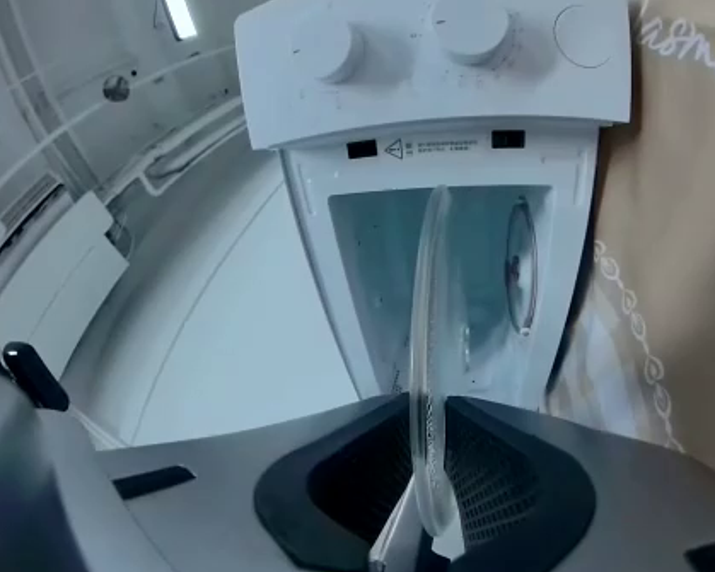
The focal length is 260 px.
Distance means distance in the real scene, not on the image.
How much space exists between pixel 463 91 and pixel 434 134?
4.2 centimetres

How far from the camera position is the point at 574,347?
0.613 ft

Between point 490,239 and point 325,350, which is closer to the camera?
point 490,239

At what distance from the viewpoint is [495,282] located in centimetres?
42.7

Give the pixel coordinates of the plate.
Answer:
(425, 340)

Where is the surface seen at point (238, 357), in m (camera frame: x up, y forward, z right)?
(-0.260, 0.952, -0.445)

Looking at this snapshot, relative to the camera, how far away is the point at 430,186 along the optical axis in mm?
166

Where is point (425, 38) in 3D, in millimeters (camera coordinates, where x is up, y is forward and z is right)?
(122, 94, 25)

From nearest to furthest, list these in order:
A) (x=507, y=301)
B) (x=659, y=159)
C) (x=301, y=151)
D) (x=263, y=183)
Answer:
(x=659, y=159) < (x=301, y=151) < (x=507, y=301) < (x=263, y=183)

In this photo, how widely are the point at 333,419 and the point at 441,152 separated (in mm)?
160

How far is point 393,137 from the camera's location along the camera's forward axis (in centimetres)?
15.6

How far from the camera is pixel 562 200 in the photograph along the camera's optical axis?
0.135 m

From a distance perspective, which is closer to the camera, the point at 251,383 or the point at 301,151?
the point at 301,151

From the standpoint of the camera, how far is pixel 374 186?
0.592 ft

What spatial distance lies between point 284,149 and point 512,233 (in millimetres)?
290

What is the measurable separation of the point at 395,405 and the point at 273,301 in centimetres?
103.1

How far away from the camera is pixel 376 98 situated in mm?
120

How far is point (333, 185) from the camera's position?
0.191 meters
